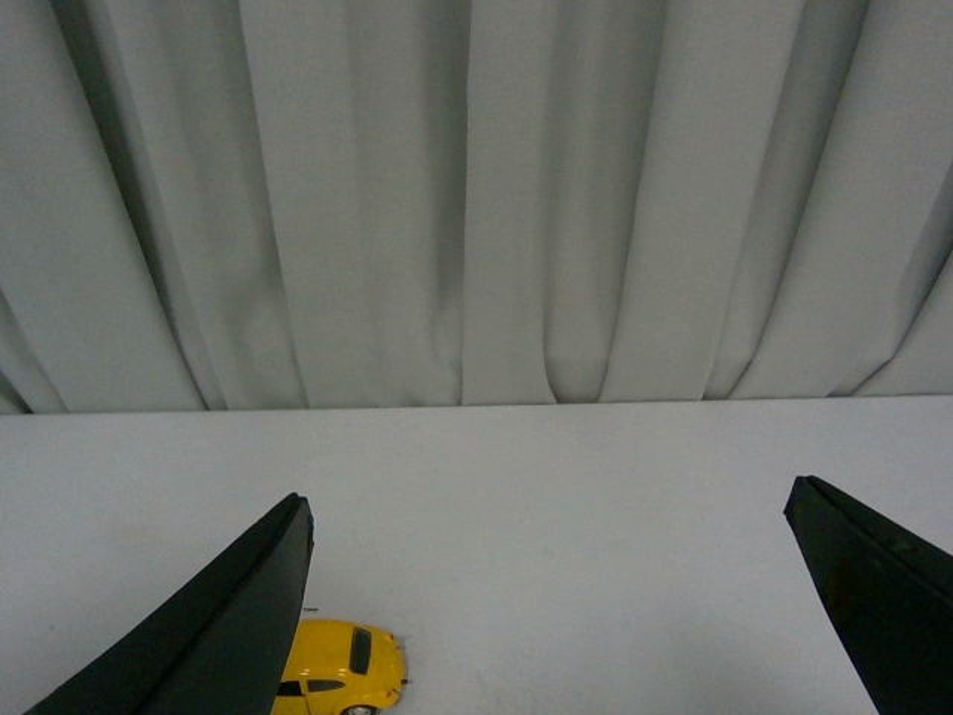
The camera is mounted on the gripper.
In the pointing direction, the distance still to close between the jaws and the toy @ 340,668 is 0.111 m.
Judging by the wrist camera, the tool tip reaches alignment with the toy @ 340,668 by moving down.
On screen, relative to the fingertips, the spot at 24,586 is lower.
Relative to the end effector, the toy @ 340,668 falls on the left.
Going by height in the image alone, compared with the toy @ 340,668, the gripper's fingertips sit higher.
